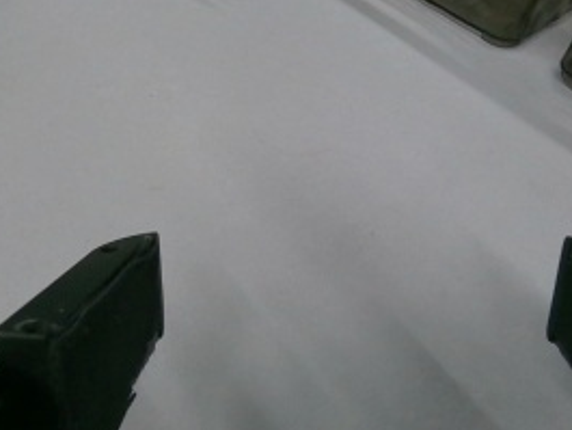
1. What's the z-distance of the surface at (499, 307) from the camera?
approx. 5.1 inches
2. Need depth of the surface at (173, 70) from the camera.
approx. 7.6 inches
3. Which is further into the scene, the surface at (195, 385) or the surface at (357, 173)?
the surface at (357, 173)
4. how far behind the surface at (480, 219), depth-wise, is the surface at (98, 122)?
approx. 1.2 inches
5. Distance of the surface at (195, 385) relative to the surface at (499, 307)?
approx. 3.4 inches
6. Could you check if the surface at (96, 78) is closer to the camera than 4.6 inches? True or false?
false
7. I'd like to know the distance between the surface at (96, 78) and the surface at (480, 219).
approx. 6.1 inches
